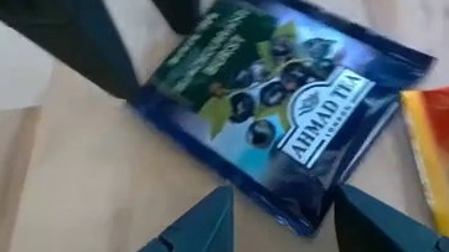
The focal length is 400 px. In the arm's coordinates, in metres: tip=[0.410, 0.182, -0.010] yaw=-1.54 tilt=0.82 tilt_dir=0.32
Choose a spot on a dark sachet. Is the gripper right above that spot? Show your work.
Dark sachet: pixel (272, 93)
Spot straight below the gripper: (292, 201)
Offset right in the picture: about -0.002 m
Offset up in the picture: about 0.027 m
Picture right, in the arm's axes = (cos(yaw), sin(yaw)) = (cos(-1.54), sin(-1.54)) = (0.031, -1.000)
Picture up, in the arm's axes = (-sin(yaw), cos(yaw)) = (1.000, 0.031)
Move = offset right * picture right + offset up * picture up = -0.002 * (0.031, -1.000) + 0.027 * (1.000, 0.031) = (0.027, 0.003) m
Target = tip + move = (0.410, 0.182) + (0.027, 0.003) = (0.437, 0.185) m
Length of the move = sqrt(0.027^2 + 0.003^2) = 0.027 m
Lined up (within 0.02 m)? 0.027 >= 0.02, so no
